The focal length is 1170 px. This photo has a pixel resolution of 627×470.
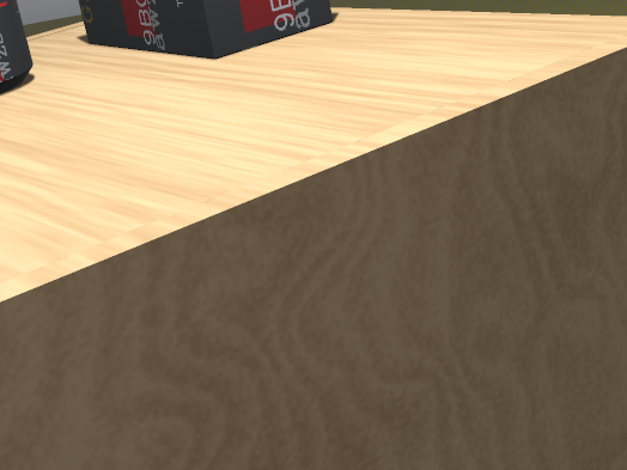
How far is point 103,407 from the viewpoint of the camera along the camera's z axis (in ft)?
0.953

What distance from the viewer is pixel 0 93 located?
51.4 cm

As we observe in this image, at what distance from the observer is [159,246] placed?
0.960 ft

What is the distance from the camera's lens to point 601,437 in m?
0.421

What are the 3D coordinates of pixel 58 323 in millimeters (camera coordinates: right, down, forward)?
(-62, 21, 278)

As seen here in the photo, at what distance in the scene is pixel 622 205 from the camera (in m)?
0.405

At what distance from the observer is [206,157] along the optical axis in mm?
356

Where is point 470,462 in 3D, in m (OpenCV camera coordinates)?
(0.051, 0.074, 0.380)

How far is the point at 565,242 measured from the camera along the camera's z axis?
389 mm

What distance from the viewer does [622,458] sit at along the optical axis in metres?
0.431

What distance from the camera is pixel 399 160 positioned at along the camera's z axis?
0.337 m
